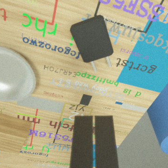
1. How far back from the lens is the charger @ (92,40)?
0.174 meters.
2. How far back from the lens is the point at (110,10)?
0.169 meters.
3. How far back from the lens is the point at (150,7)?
0.166 meters.
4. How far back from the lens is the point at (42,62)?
0.209 meters.
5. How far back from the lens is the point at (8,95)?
0.224 meters.
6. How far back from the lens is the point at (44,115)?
0.273 meters.
